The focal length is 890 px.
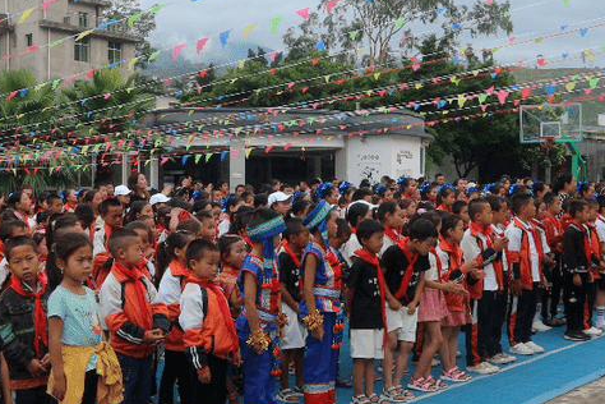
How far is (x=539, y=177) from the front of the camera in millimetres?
39600

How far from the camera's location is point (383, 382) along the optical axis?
781 centimetres

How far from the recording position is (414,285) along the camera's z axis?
23.9 ft

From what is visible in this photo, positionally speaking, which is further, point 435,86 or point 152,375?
point 435,86

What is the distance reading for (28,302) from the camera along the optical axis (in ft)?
16.7

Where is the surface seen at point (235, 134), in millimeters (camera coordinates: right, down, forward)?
(-1856, -1839, 24426)

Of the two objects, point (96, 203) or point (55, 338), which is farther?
point (96, 203)

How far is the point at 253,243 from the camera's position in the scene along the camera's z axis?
6.63 metres

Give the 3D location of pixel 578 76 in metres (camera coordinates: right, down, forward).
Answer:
(6.39, -2.92, 21.00)

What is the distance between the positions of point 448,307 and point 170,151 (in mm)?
16432

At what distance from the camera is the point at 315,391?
265 inches

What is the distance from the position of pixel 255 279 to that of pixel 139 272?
89 cm

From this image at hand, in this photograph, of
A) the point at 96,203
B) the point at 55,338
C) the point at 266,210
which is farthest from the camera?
the point at 96,203

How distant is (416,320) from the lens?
297 inches

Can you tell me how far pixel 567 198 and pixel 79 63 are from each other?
29.5 metres

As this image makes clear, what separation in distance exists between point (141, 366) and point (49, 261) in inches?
55.5

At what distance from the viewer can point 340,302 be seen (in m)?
7.37

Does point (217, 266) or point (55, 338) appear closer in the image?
point (55, 338)

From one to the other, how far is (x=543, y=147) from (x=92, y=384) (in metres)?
33.6

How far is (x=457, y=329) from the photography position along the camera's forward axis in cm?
820

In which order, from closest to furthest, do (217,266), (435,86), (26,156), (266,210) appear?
(217,266) → (266,210) → (26,156) → (435,86)

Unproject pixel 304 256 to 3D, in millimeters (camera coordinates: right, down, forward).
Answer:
(10, 431, 7086)

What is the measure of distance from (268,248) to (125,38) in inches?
1339
